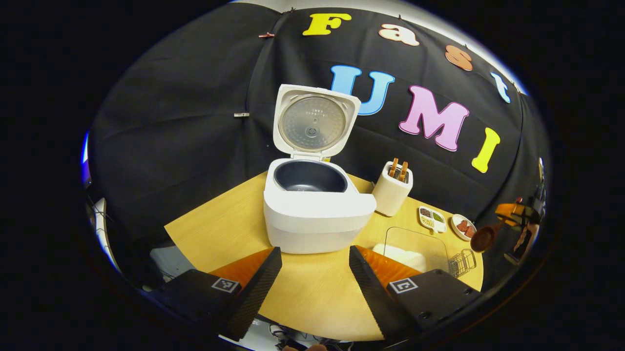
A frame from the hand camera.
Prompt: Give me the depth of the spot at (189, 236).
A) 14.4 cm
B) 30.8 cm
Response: B)

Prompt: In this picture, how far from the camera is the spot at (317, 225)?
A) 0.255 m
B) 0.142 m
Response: A)

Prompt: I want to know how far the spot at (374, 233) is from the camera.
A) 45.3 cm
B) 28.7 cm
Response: A)

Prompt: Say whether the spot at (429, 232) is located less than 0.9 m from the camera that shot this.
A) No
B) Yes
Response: B)

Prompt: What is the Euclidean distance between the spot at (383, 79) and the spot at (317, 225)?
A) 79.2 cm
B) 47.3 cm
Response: A)

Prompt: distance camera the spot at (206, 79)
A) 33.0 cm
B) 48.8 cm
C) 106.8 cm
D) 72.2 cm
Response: B)

